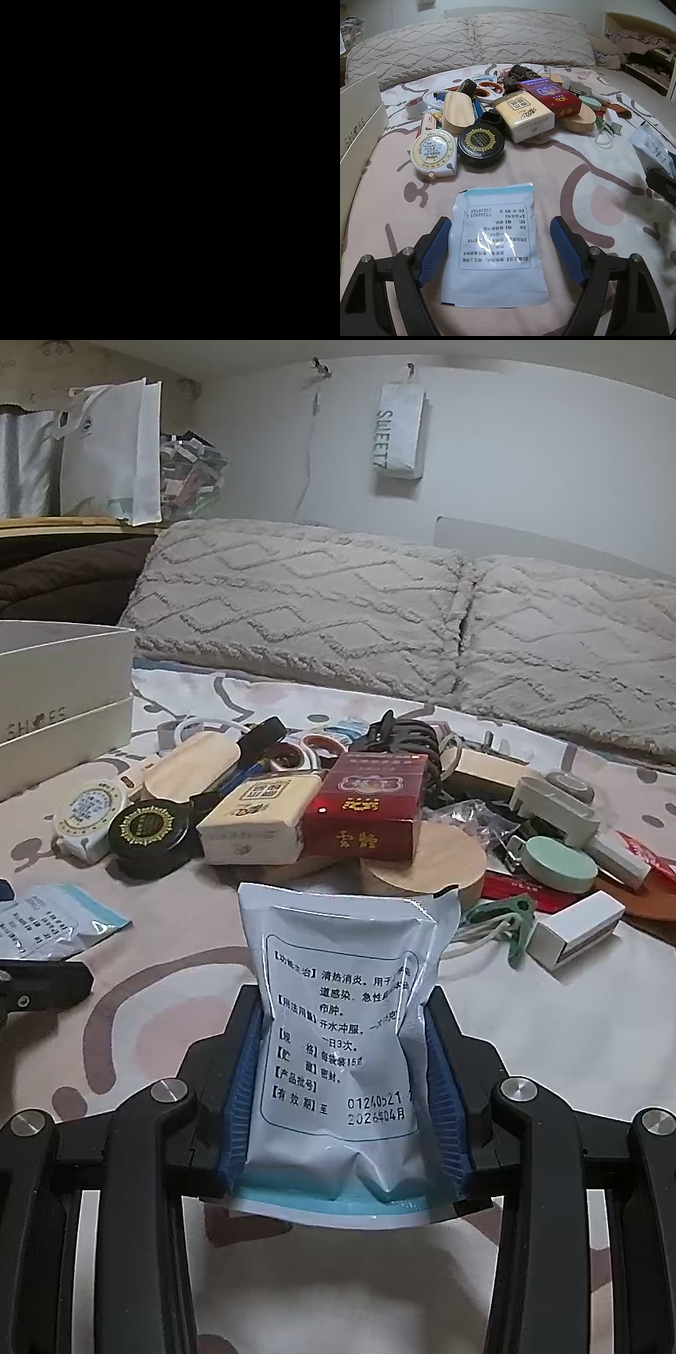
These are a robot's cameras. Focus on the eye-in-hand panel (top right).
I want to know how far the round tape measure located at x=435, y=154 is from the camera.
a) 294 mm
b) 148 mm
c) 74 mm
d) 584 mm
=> b)
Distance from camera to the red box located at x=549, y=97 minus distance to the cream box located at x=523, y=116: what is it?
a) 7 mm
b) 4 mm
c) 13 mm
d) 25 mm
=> d)
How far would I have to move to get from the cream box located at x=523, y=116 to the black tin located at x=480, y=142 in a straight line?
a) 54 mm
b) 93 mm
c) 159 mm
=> a)
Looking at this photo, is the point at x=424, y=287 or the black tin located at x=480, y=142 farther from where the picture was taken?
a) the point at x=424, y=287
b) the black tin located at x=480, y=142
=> b)
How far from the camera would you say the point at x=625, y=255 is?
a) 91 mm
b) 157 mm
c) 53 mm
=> a)
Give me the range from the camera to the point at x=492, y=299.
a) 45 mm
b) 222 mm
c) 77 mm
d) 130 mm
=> c)
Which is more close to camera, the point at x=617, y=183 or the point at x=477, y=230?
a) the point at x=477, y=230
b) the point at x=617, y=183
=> a)
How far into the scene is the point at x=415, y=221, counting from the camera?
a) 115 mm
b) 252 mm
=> a)
